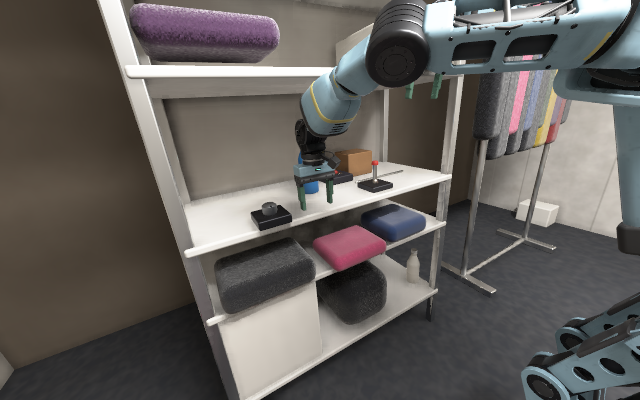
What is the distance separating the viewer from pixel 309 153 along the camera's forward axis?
636 mm

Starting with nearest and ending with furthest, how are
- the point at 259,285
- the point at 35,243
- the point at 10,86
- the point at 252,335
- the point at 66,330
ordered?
1. the point at 259,285
2. the point at 252,335
3. the point at 10,86
4. the point at 35,243
5. the point at 66,330

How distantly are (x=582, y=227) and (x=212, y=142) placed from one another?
305.6 cm

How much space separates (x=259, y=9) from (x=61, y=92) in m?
0.99

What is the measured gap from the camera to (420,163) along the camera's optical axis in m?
2.37

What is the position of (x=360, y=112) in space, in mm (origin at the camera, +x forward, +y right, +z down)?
(1235, 213, -460)

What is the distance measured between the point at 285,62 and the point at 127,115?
87.5 centimetres

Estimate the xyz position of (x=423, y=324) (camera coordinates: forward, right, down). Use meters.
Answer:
(1.325, 0.583, 0.701)

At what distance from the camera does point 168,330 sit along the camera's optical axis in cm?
142.1

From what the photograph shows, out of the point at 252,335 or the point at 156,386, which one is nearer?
the point at 252,335

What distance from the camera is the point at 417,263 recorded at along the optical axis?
1264 mm

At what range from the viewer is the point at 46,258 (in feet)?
3.93

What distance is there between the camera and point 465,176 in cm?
281.9

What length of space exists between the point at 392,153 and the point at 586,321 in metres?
1.66

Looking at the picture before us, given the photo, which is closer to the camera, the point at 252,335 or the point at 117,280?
the point at 252,335

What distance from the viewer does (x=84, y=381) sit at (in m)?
1.17

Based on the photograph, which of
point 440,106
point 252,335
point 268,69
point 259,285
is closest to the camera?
point 268,69

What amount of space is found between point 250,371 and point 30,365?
144.2 cm

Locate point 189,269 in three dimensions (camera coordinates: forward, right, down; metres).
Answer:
(0.608, -0.337, 0.180)

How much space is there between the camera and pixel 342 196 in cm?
87.2

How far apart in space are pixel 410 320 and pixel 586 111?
89.03 inches

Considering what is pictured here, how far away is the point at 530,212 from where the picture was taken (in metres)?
1.88

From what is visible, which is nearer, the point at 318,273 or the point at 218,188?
the point at 318,273
